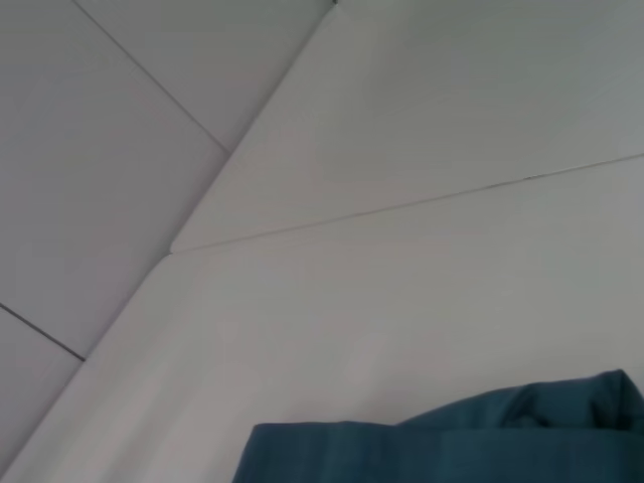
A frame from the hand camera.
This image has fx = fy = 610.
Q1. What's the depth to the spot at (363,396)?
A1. 39.7 centimetres.

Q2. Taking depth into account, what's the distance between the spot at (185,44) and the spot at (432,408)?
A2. 76.5 centimetres.

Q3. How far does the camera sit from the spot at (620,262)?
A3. 33.3 centimetres.

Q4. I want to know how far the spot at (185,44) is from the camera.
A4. 94.2 centimetres.

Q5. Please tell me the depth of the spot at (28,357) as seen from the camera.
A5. 78.0 centimetres.

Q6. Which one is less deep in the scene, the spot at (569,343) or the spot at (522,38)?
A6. The spot at (569,343).

